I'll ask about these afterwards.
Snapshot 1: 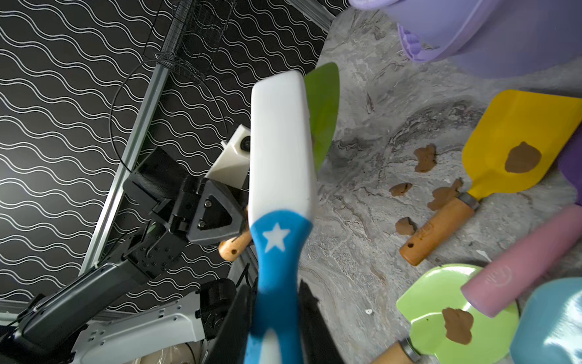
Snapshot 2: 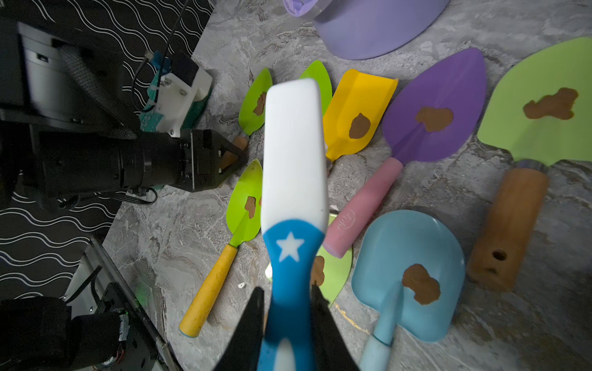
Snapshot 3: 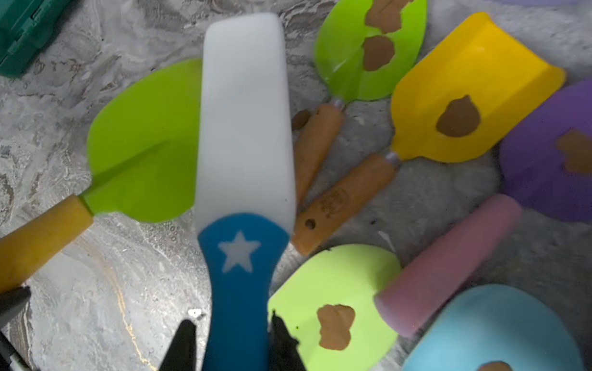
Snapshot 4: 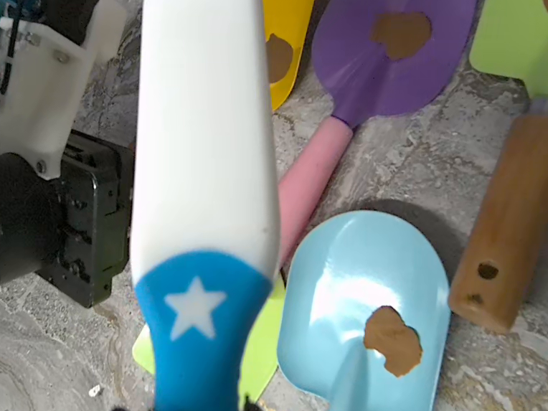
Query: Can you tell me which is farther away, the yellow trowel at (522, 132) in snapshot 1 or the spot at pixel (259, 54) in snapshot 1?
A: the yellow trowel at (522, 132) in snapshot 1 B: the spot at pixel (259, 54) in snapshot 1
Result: B
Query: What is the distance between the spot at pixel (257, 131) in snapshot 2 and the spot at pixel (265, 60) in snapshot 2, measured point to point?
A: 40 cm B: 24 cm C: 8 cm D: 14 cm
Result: D
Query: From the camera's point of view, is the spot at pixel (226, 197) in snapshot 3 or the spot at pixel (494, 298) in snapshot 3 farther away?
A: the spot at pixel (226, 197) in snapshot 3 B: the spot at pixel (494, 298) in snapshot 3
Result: B
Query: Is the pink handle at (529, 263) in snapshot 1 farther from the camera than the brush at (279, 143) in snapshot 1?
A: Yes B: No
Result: A
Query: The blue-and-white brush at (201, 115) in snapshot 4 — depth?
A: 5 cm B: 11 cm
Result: B
